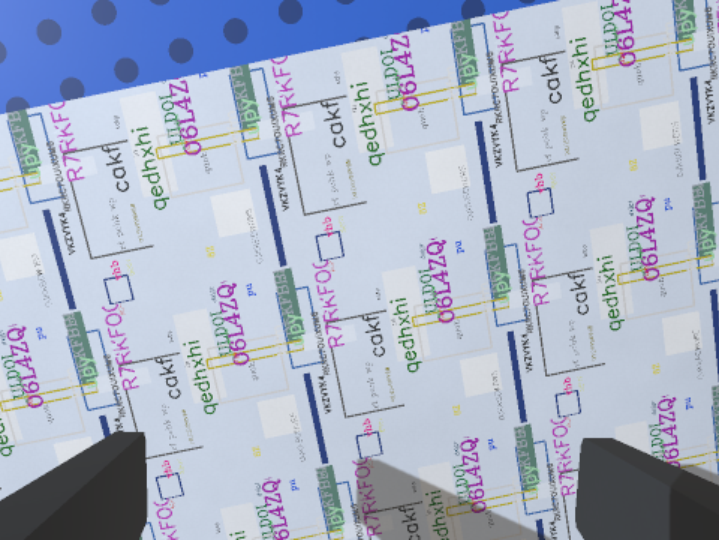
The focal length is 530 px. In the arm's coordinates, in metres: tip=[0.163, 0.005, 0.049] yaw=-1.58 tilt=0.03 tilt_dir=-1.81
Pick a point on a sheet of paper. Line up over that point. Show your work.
Sheet of paper: pixel (333, 284)
Going straight down, the gripper lands at: (339, 382)
Error right in the picture ~ -0.002 m
Error up in the picture ~ 0.028 m
Picture right, in the arm's axes = (cos(yaw), sin(yaw)) = (cos(-1.58), sin(-1.58)) = (-0.009, -1.000)
Picture up, in the arm's axes = (-sin(yaw), cos(yaw)) = (1.000, -0.009)
Move = error right * picture right + error up * picture up = -0.002 * (-0.009, -1.000) + 0.028 * (1.000, -0.009) = (0.028, 0.002) m
Target = tip + move = (0.163, 0.005) + (0.028, 0.002) = (0.191, 0.007) m
Length of the move = sqrt(0.028**2 + 0.002**2) = 0.028 m
Already lined up (within 0.02 m)? 0.028 >= 0.02, so no
